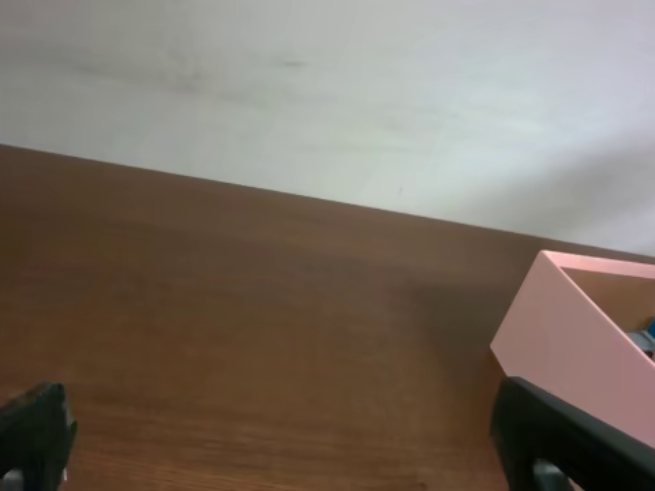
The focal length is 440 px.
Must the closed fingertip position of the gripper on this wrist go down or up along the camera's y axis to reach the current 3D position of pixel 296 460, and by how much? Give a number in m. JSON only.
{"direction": "down", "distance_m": 0.098}

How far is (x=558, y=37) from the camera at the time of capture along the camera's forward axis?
0.540 m

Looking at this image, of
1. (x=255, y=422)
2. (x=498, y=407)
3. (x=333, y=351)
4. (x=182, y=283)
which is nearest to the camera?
(x=498, y=407)

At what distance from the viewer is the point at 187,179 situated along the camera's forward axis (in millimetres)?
596

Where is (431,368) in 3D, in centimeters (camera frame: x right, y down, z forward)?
(8.4, 10.0, 36.8)

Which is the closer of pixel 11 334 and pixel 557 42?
pixel 11 334

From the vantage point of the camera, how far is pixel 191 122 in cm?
57.6

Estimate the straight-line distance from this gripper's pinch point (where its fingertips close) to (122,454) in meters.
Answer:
0.207

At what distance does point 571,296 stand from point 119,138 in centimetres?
55.4

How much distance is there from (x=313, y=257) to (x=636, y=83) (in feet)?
1.473

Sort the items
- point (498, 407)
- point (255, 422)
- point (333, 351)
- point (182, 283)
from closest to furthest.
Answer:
point (498, 407) → point (255, 422) → point (333, 351) → point (182, 283)

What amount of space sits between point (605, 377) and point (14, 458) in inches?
12.32

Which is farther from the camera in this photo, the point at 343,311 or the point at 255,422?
the point at 343,311

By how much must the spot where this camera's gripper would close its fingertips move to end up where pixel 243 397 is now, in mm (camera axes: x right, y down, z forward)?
(-49, 71, 207)

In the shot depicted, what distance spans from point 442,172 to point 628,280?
11.17 inches

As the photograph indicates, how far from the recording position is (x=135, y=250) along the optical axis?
42.5 centimetres

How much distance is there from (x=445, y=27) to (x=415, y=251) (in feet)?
0.869

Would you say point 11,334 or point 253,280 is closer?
point 11,334

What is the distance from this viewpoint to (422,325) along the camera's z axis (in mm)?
417

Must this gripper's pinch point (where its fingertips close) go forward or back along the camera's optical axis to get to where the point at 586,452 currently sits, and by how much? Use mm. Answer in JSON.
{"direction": "back", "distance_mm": 23}

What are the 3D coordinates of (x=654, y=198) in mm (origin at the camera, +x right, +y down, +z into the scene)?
(443, -64, 642)

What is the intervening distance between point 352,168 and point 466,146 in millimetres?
150

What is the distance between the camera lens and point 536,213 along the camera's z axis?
2.129 ft

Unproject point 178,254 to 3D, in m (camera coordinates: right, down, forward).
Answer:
(-0.151, 0.009, 0.435)

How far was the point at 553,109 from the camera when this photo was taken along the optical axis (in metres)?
0.580

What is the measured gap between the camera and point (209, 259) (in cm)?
43.7

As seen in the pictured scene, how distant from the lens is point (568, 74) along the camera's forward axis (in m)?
0.560
